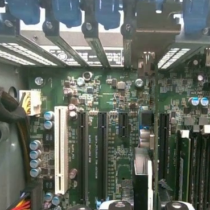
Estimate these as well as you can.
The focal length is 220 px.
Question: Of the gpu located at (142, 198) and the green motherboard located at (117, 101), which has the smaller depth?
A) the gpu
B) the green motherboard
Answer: A) the gpu

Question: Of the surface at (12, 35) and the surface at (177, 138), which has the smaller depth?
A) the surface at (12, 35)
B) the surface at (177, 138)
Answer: A) the surface at (12, 35)

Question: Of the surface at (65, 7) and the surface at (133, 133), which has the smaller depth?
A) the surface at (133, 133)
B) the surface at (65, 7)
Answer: B) the surface at (65, 7)

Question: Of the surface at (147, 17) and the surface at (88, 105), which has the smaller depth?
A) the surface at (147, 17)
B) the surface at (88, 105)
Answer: A) the surface at (147, 17)

